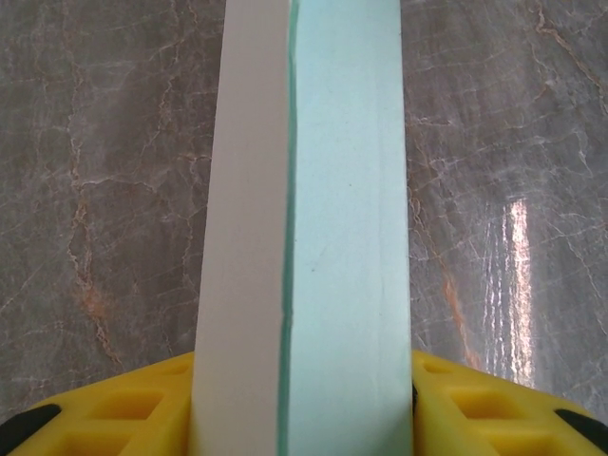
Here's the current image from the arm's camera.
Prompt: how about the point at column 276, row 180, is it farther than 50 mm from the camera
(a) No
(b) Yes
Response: b

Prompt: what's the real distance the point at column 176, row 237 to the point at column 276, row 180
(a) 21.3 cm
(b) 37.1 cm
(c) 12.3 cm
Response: c

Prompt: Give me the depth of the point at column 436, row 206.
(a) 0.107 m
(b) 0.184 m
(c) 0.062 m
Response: b

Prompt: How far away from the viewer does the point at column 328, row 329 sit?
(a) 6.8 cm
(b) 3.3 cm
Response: a

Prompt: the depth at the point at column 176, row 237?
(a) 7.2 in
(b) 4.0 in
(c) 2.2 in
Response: a

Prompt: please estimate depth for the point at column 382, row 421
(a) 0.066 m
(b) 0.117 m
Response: a

